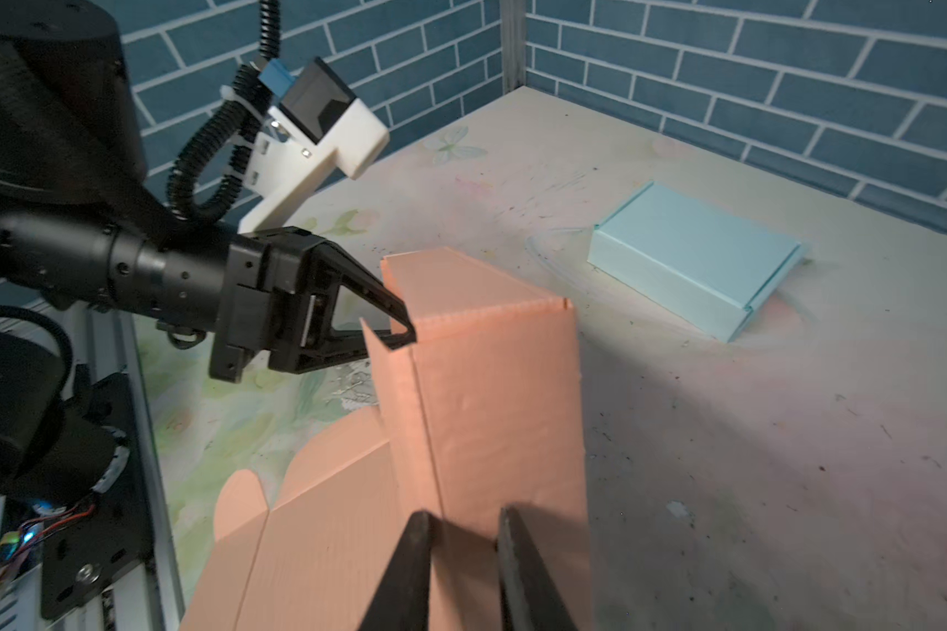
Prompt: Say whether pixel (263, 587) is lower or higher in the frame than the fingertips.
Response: lower

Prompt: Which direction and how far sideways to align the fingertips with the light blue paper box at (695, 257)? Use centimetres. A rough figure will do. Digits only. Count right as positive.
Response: +22

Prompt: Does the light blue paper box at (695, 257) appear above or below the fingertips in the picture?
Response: above

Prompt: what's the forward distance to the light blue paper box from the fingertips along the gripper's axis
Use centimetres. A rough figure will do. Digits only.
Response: 26

